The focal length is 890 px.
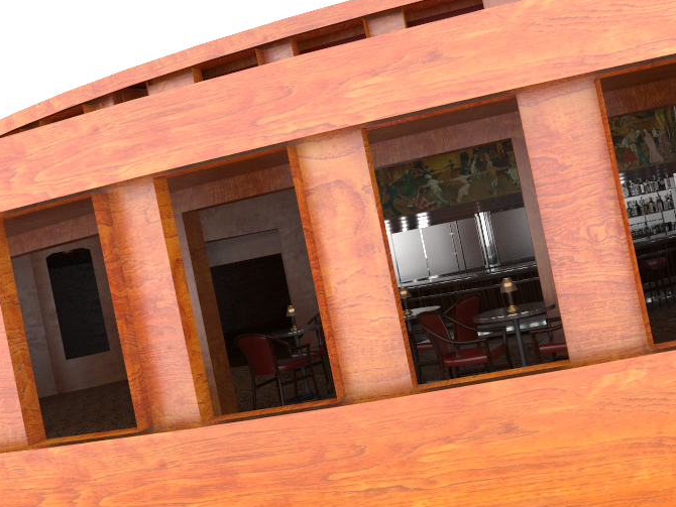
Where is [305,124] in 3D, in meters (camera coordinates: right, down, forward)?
(-0.18, -0.69, 4.81)

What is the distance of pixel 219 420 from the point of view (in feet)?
17.4

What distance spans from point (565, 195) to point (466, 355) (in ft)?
7.89

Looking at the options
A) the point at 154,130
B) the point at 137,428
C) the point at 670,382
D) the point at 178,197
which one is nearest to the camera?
the point at 670,382

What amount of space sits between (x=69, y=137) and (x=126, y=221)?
0.59 meters

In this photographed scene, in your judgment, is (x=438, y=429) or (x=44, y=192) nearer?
(x=438, y=429)

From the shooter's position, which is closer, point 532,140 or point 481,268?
point 532,140

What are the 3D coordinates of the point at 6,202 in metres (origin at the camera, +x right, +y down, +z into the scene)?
(-2.01, -0.31, 5.48)

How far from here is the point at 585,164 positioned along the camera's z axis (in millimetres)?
4719

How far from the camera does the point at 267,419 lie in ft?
16.3

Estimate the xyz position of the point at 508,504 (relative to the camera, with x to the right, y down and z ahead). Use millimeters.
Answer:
(886, 1309, 4661)

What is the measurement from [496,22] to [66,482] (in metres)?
3.67

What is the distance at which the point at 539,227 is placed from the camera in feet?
23.6

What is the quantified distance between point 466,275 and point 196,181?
7092 mm

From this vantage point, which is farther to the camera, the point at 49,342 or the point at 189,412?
the point at 49,342

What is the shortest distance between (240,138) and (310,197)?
507 mm

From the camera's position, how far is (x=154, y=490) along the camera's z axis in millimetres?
5243

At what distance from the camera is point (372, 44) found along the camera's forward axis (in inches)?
185

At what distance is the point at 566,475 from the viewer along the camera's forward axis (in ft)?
15.1

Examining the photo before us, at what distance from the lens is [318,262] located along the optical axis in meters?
5.05

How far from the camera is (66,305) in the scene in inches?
993

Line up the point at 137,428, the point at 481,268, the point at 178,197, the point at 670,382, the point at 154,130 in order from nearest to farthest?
1. the point at 670,382
2. the point at 154,130
3. the point at 137,428
4. the point at 178,197
5. the point at 481,268

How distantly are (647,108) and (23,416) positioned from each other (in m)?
5.12
